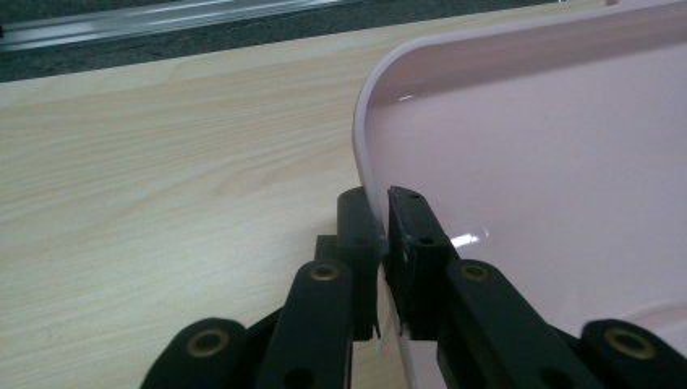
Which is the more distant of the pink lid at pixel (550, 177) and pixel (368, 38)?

Pixel (368, 38)

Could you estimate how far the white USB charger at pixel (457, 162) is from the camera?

Not in this picture

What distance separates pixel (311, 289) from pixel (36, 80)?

298 mm

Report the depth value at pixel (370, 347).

240 mm

